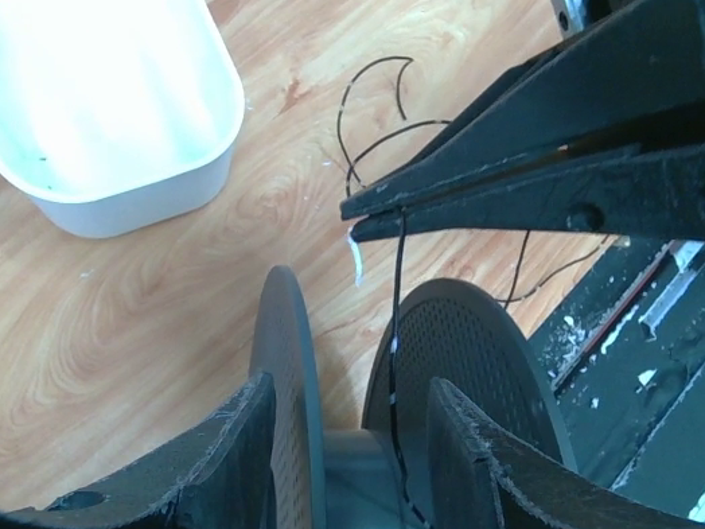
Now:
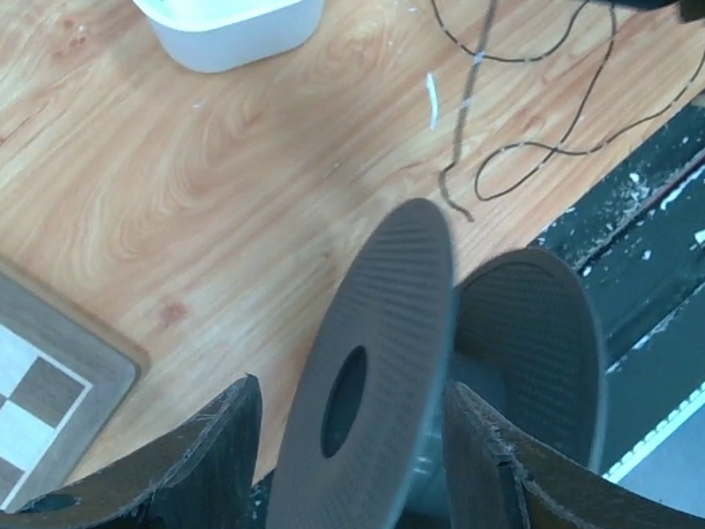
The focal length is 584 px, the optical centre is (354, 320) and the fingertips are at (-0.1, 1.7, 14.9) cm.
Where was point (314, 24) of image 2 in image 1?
[220, 183]
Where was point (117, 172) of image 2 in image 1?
out of view
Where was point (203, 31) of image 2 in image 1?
[89, 201]
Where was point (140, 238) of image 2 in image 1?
[12, 437]
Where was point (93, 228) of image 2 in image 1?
out of view
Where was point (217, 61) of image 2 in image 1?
[108, 227]
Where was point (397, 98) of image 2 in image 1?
[317, 256]
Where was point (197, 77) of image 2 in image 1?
[85, 243]
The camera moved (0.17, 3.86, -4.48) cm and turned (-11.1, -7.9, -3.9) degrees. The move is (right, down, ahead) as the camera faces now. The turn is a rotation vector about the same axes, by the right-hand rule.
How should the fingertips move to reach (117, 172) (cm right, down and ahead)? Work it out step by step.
Match in image 1: out of view, so can't triangulate
Estimated depth: about 34.4 cm
Right of the camera = (x - centre x) * depth / focal length = (117 - 354) * 34.4 / 584 = -14.0 cm
Down from the camera = (y - centre y) * depth / focal length = (172 - 320) * 34.4 / 584 = -8.7 cm
Offset = (right, down, depth) - fingertips = (-14.0, -8.7, 34.4) - (-0.1, 1.7, 14.9) = (-13.9, -10.4, 19.5) cm
Is that point where the fingertips would close? no
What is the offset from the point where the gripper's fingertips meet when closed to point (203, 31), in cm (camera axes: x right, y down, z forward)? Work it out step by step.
Match in image 1: (89, 201)
Lens distortion: small
With the camera's turn undone = (89, 201) rotated by (11.1, 7.9, 3.9) degrees = (180, 71)
Disparity in y = 71 - 31 = 40 px
Pixels from centre = 71 - 320 = -249 px
Depth = (focal length * move down - pixels from centre * move ahead) / disparity = (584 * 3.86 - (-249) * (-4.48)) / 40 = (2254.24 - 1115.52) / 40 = 1138.72 / 40 = 28.5 cm
Right of the camera: about -7.5 cm
Down from the camera: about -14.2 cm
Offset = (right, down, depth) - fingertips = (-7.5, -14.2, 28.5) - (-0.1, 1.7, 14.9) = (-7.4, -15.9, 13.6) cm
Is that point where the fingertips would close? no
